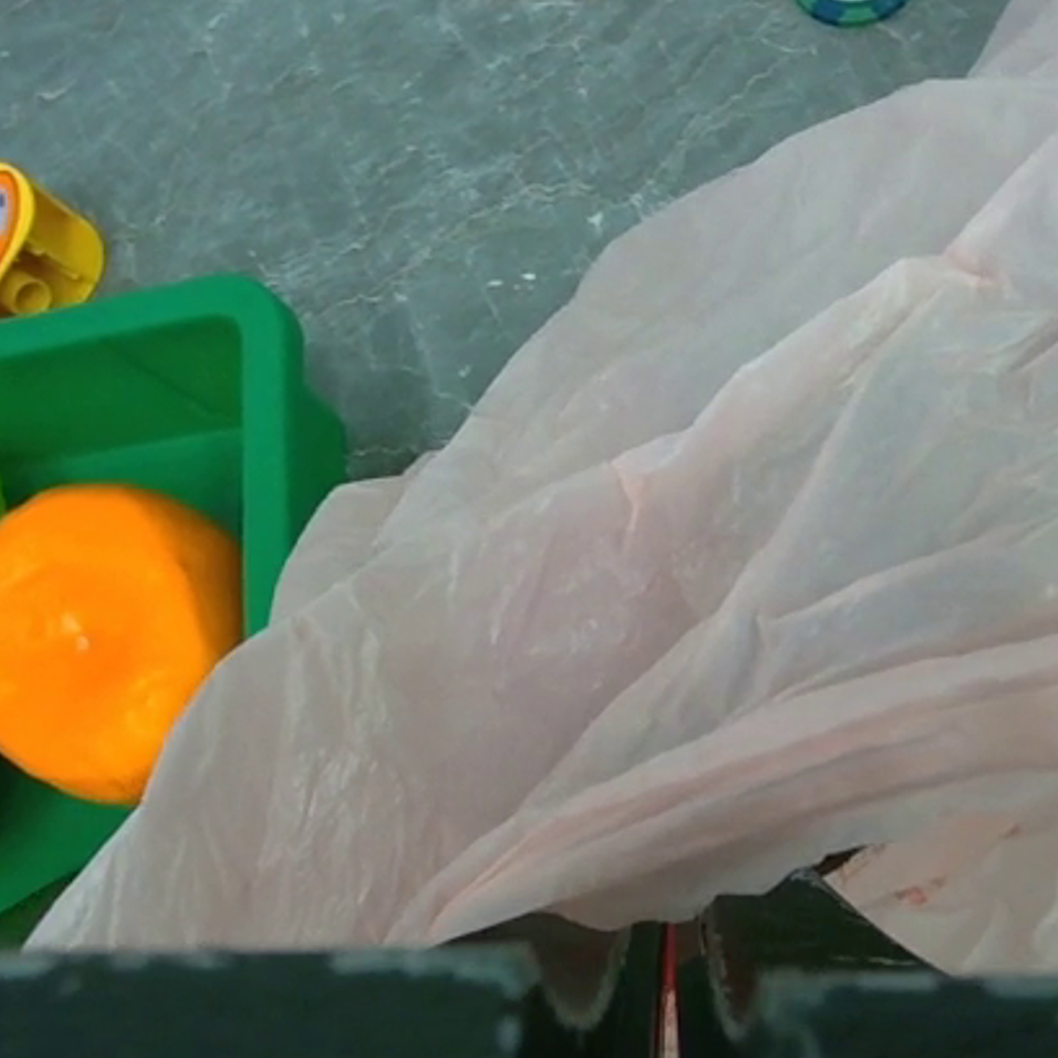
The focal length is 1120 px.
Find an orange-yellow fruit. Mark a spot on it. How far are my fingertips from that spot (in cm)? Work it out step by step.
Where the fingertips would meet: at (673, 756), depth ≈ 14.9 cm
Orange-yellow fruit: at (102, 575), depth ≈ 27.3 cm
Forward = object depth - fingertip depth = 27.3 - 14.9 = 12.4 cm
Right of the fingertips ≈ -14.2 cm
Down from the fingertips ≈ -2.9 cm
Distance = √(forward² + right² + down²) = √(12.4² + (-14.2)² + (-2.9)²) = 19.1 cm
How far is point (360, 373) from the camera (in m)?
0.337
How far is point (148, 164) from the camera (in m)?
0.365
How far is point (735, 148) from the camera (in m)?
0.329
